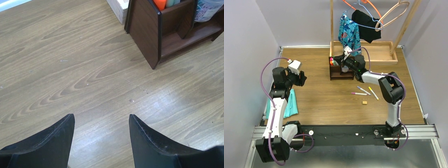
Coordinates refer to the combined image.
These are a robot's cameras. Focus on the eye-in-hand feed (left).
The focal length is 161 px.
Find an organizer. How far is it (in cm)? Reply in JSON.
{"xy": [148, 34], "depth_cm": 33.3}
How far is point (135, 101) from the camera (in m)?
0.36
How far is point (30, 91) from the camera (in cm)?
37.9
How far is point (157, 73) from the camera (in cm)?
38.4
